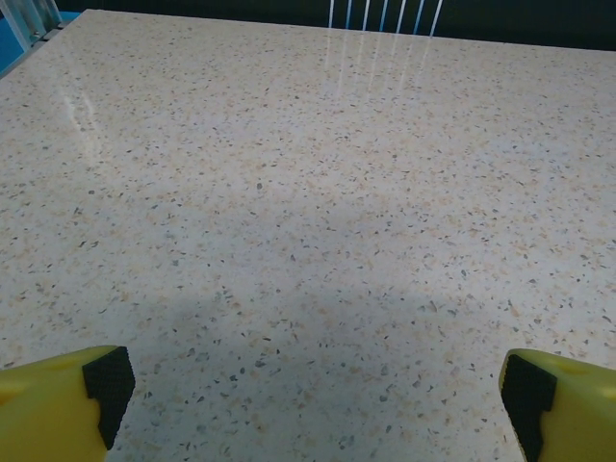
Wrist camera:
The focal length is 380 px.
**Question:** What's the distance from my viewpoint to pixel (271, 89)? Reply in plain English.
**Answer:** Roughly 304 mm.

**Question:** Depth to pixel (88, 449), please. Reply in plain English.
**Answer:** Somewhere near 78 mm.

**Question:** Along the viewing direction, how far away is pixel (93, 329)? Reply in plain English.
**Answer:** Around 166 mm.

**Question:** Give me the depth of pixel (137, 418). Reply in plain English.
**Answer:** It's about 144 mm away.

